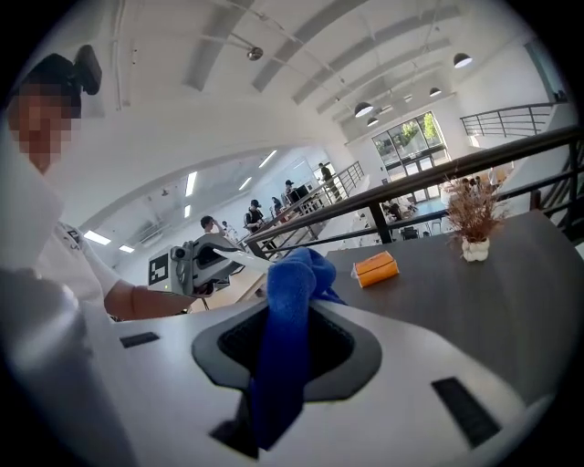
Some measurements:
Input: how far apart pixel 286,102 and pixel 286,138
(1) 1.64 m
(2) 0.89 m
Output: 1
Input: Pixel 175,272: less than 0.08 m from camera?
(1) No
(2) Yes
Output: 1
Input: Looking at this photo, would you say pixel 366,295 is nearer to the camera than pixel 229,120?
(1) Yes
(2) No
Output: 1
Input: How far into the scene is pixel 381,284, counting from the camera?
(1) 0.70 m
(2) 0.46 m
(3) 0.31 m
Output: 2
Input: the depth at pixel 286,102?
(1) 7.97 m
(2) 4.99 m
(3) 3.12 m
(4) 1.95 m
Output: 3
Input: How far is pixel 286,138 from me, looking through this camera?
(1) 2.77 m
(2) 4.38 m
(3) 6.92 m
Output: 1
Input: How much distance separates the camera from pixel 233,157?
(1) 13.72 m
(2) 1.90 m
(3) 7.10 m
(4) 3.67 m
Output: 2
